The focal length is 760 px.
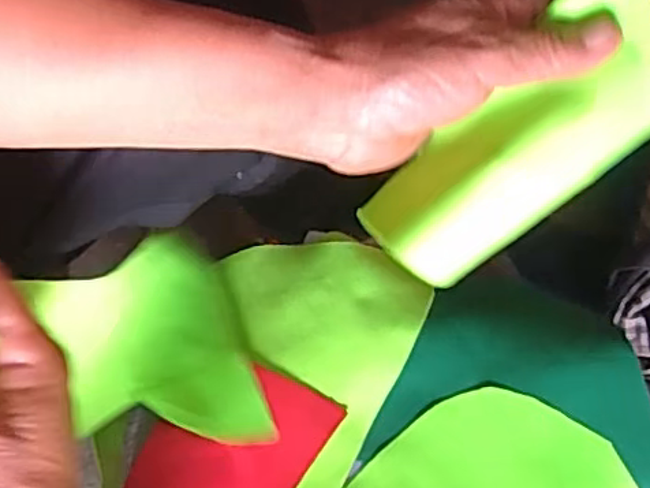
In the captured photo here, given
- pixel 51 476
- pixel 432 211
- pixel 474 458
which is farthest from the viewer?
pixel 474 458

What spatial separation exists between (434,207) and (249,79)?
91 millimetres

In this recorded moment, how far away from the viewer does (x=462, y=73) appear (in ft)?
0.911

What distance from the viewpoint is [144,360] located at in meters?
0.436

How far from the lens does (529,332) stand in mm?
439

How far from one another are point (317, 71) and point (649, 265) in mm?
485

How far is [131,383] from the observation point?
429 millimetres

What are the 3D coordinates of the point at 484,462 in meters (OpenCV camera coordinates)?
(0.086, 0.118, 0.422)

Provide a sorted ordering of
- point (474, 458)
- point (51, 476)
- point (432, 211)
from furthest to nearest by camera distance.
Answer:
point (474, 458) → point (432, 211) → point (51, 476)

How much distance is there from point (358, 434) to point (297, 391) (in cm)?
4.0

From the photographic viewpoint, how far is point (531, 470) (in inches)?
16.59

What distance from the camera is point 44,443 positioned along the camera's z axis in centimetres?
25.9

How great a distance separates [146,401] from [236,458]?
6.1 cm

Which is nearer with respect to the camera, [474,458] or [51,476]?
[51,476]

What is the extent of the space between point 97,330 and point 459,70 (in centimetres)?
24.1

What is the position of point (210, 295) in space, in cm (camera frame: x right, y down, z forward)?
(-7.0, 3.2, 46.8)

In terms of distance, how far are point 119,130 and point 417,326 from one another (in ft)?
0.702

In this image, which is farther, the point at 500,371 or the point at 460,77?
the point at 500,371

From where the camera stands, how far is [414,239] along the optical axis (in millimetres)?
314

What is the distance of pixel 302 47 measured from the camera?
282 millimetres

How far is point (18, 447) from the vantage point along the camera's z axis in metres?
0.252

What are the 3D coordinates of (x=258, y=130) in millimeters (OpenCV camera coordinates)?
(-26, -44, 298)

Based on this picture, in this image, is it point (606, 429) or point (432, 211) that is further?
point (606, 429)
